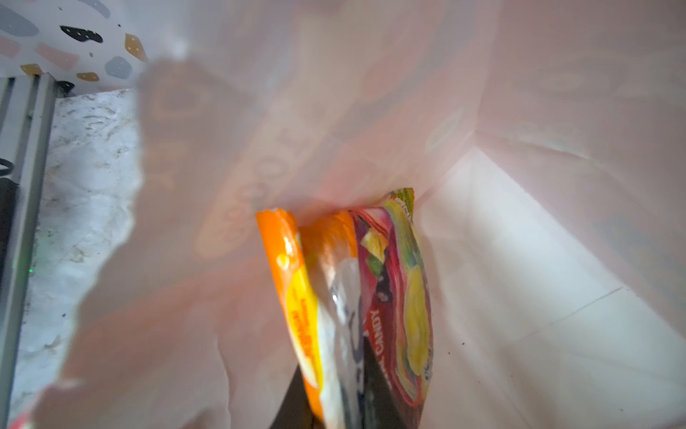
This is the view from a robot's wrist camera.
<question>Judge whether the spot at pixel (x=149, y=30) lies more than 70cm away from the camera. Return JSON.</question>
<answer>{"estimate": false}</answer>
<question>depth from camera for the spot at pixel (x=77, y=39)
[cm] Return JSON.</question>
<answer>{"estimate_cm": 36.6}</answer>
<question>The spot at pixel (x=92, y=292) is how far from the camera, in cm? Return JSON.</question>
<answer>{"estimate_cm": 22.9}</answer>
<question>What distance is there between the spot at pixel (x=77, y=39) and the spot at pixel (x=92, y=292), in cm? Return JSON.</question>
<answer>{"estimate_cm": 38.5}</answer>
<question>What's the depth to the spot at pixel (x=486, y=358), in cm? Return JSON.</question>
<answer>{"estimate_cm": 23.9}</answer>
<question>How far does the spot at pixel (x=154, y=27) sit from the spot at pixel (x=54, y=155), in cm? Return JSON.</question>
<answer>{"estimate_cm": 24.5}</answer>
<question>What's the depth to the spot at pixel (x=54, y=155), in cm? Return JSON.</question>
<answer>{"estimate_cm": 30.4}</answer>
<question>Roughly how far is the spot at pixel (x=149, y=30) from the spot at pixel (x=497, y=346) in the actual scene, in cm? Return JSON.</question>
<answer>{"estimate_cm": 64.8}</answer>
